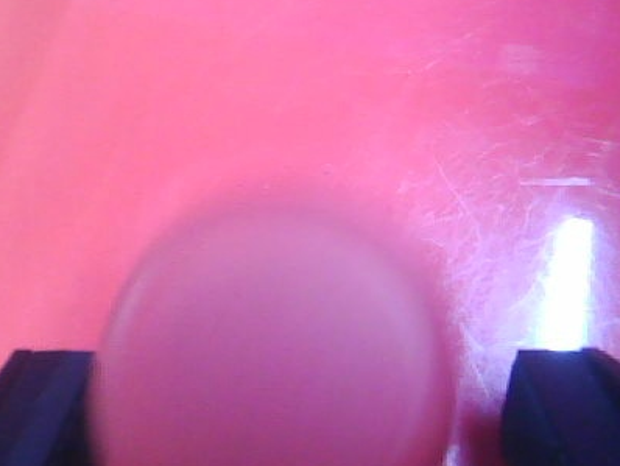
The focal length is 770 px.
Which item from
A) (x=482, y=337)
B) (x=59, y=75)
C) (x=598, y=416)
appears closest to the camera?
(x=598, y=416)

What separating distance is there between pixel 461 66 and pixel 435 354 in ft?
0.196

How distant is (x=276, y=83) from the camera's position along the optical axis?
0.500ft

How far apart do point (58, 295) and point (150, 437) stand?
0.179 ft

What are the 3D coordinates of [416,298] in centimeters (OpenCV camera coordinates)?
(1.8, 1.1, 13.1)

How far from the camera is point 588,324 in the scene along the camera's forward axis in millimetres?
134

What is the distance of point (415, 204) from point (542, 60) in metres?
0.040

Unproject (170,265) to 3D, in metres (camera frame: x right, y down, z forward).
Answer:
(-0.020, 0.005, 0.108)

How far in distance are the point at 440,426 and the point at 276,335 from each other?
3.4 centimetres

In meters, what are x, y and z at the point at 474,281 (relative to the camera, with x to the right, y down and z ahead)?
(0.029, 0.008, 0.136)

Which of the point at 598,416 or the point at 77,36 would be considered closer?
the point at 598,416

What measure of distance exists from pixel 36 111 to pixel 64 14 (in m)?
0.023

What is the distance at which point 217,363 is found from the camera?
9.6 cm

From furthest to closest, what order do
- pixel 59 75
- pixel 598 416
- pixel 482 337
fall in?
pixel 59 75
pixel 482 337
pixel 598 416

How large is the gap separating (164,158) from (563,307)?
7.8 cm

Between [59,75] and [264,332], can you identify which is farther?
[59,75]

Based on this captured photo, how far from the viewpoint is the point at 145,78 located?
0.506ft

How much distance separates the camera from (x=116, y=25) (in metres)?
0.159

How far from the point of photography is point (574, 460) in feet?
0.285

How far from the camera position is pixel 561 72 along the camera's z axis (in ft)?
0.489

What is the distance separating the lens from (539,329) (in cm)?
13.4

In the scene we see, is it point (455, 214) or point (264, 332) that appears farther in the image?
point (455, 214)

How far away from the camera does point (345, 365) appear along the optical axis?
97 mm
